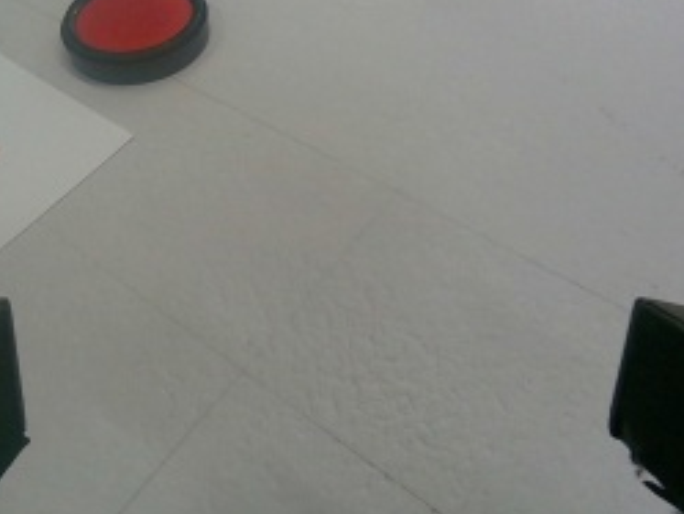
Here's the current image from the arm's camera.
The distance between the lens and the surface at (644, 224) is 9.0 inches.
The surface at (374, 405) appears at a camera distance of 7.2 inches.
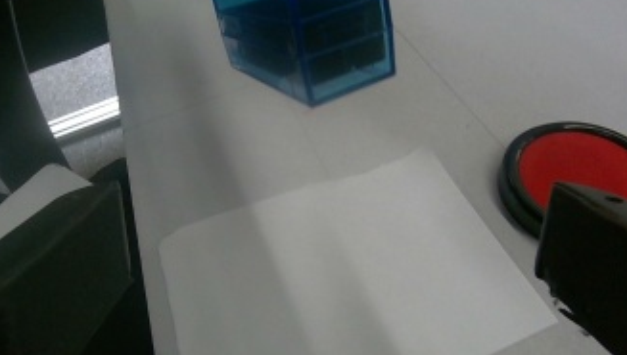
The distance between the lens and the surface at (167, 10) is 13.1 inches.
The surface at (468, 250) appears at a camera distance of 7.7 inches.
